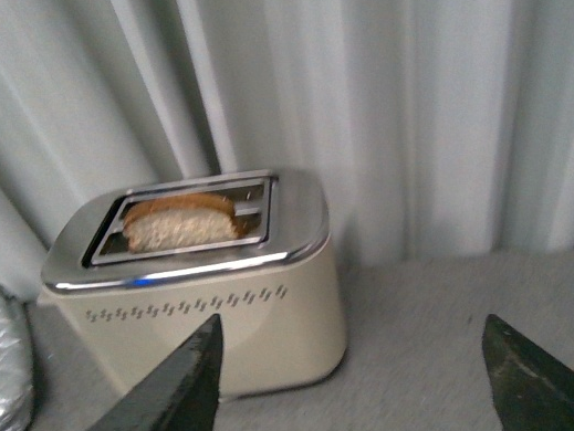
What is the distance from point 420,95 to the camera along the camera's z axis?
0.492m

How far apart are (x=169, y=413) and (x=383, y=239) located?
1.752ft

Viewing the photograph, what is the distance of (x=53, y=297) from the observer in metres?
0.365

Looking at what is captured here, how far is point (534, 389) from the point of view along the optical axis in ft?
0.251

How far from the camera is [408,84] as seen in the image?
0.490 meters

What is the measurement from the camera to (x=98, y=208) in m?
0.450

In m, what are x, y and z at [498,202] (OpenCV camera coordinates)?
(0.263, -0.016, 0.534)

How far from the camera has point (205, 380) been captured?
84mm

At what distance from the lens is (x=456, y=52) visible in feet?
1.447

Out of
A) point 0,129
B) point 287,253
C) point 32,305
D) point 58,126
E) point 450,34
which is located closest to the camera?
point 287,253

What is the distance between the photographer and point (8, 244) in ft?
1.866

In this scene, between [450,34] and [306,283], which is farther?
[450,34]

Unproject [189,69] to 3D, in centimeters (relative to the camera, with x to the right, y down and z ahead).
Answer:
(-10.6, -16.0, 48.9)

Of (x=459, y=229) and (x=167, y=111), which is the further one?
(x=459, y=229)

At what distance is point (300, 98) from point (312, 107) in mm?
17

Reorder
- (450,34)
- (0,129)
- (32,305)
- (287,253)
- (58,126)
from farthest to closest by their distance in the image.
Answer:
(32,305) → (0,129) → (58,126) → (450,34) → (287,253)

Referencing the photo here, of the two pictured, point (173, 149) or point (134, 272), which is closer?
point (134, 272)

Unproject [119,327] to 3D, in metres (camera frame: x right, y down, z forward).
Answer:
(-0.141, 0.095, 0.376)

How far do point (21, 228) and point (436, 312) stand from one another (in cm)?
52.2

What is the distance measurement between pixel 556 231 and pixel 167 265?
48.1cm

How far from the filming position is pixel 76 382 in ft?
1.656

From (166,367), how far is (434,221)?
54.1cm

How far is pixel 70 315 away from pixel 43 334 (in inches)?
10.20
